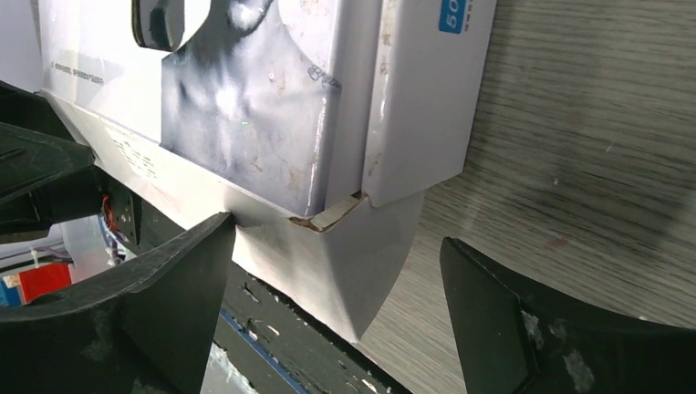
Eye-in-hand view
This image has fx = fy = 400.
### In the actual world, pixel (671,265) is how far from pixel (249,365)? Round it.
about 30 cm

### In the actual world, pixel (7,35) is how far from pixel (577,132)? Round it.
about 76 cm

### In the actual world, pixel (447,82) is how far from pixel (467,376)? Round it.
about 9 cm

### Estimate the distance from the camera to pixel (577,132). Round it.
about 13 cm

### Pixel (341,10) or pixel (447,82): which one is farther away from the camera?
pixel (447,82)

